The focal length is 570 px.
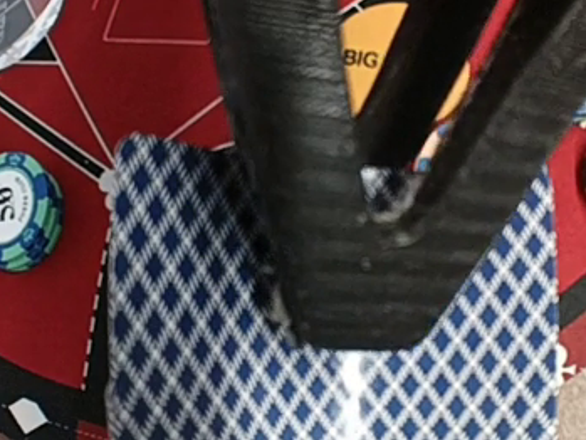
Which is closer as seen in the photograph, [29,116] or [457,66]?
[457,66]

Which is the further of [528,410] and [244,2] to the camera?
[528,410]

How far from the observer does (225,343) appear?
0.065 m

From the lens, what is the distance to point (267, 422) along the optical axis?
0.064 meters

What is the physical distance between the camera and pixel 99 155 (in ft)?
0.639

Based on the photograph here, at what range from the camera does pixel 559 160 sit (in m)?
0.166

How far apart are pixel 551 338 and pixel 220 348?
0.043 metres

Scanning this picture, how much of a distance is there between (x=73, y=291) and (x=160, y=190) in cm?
13.6

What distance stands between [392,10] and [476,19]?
4.14 inches

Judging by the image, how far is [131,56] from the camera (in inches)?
7.94

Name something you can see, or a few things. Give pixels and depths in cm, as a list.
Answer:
- cards (227, 420): 6.4 cm

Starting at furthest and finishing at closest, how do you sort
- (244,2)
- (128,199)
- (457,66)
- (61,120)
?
(61,120) > (457,66) > (128,199) > (244,2)

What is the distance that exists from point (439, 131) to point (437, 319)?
0.109 meters

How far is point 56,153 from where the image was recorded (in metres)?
0.198

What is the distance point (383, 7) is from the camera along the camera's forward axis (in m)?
0.184

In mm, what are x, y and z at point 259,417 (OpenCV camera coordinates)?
(-4, 23, 64)

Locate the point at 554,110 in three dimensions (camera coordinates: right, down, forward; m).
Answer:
(0.026, -0.011, 0.051)

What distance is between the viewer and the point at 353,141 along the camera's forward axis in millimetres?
50
